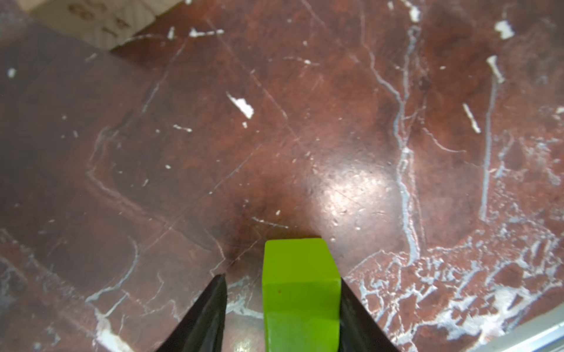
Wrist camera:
**What is the distance between the camera and the lime-green block at [300, 292]?**
Close to 73 mm.

**Measure the lime-green block at [300, 292] to pixel [115, 300], straight line.**
Looks like 103 mm.

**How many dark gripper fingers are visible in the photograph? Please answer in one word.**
Two

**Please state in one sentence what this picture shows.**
The picture shows a bright green block between the dark fingers of a gripper, above a reddish-brown surface with a marbled pattern.

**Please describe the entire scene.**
A bright green block is positioned between dark gripper fingers at the bottom of the view, above a glossy reddish-brown surface with pale, marble-like veining. Part of a beige, block-like object is visible in the upper left corner, and a pale edge appears in the lower right corner. A bright reflection of light is visible on the surface.

